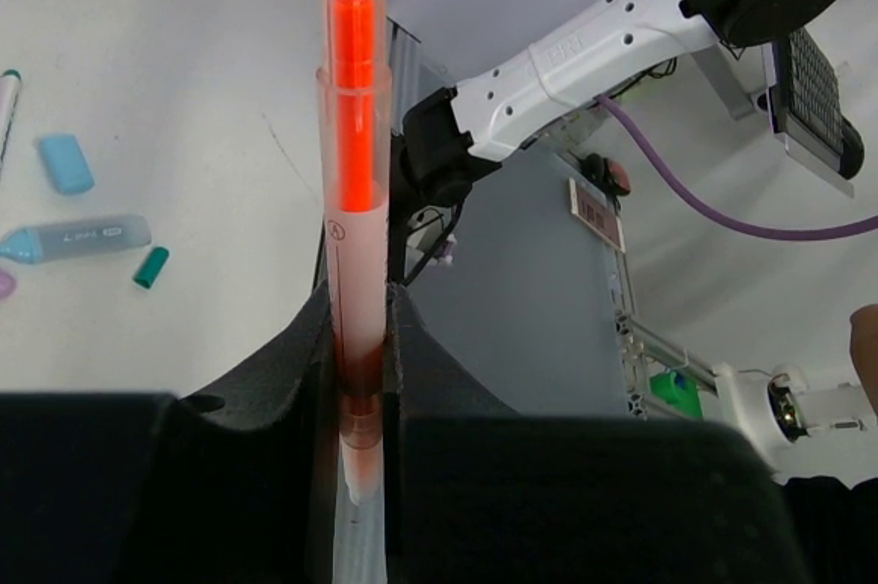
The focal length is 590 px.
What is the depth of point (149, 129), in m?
0.47
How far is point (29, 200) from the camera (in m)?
0.39
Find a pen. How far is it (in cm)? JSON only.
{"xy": [8, 85], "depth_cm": 40.1}
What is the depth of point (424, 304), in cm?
61.0
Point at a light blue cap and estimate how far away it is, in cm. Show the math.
Pixel: (62, 155)
Endpoints: (54, 135), (78, 194)
Size in pixels = √((78 − 54)² + (194 − 135)²) = 64 px
Actual size ≈ 4.5 cm
Depth = focal length × actual size / size in pixels = 590 × 4.5 / 64 = 41.5 cm
